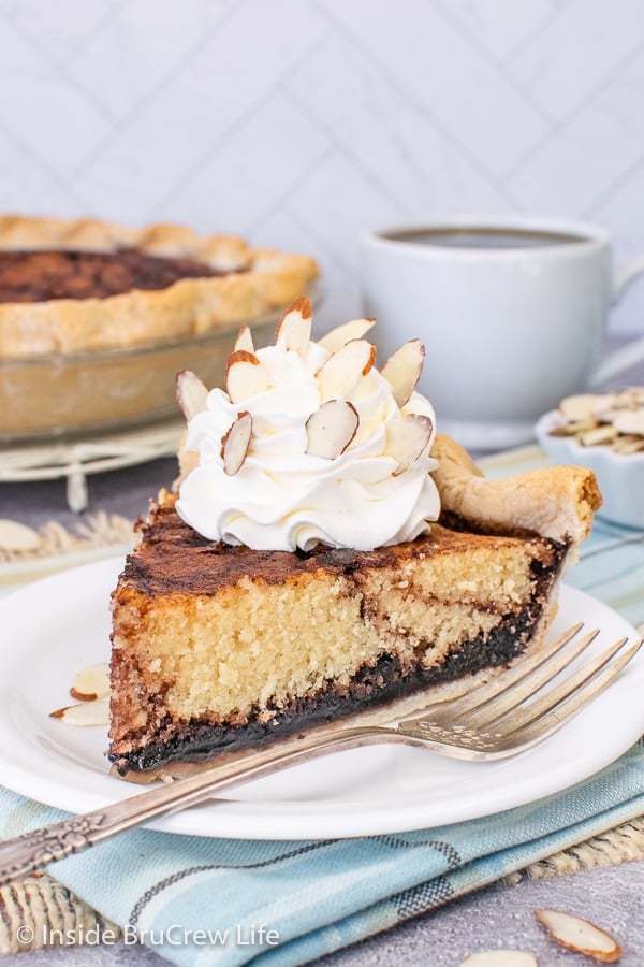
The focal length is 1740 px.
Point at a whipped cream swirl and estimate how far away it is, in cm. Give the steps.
Position in the image: (301, 476)
Edges: (191, 457), (434, 467)
Size in the image = sqrt((434 - 191)^2 + (467 - 457)^2) = 243 px
Real size: about 5.2 cm
Distance from the camera = focal length * real size / size in the image = 1740 * 5.2 / 243 = 37.2 cm
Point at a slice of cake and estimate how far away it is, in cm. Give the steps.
Position in the image: (324, 558)
Edges: (114, 687), (573, 467)
Size in the image = sqrt((573 - 114)^2 + (687 - 467)^2) = 509 px
Real size: about 10.8 cm
Distance from the camera = focal length * real size / size in the image = 1740 * 10.8 / 509 = 36.9 cm
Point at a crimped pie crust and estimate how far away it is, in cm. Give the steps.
Position in the image: (517, 495)
Edges: (432, 474), (593, 513)
Size in the image = sqrt((593 - 432)^2 + (513 - 474)^2) = 166 px
Real size: about 3.7 cm
Distance from the camera = focal length * real size / size in the image = 1740 * 3.7 / 166 = 38.8 cm
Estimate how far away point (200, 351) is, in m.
0.512
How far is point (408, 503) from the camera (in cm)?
37.3
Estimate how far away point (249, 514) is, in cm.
36.7
